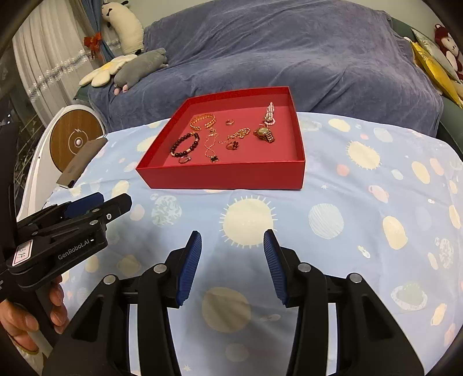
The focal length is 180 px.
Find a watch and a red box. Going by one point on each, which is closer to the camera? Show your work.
Watch: pixel (264, 133), depth ≈ 28.4 cm
Red box: pixel (259, 165), depth ≈ 19.9 cm
Compare the depths: 19.9 < 28.4
Closer to the camera: red box
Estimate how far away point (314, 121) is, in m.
0.312
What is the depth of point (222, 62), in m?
0.767
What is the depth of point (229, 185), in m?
0.238
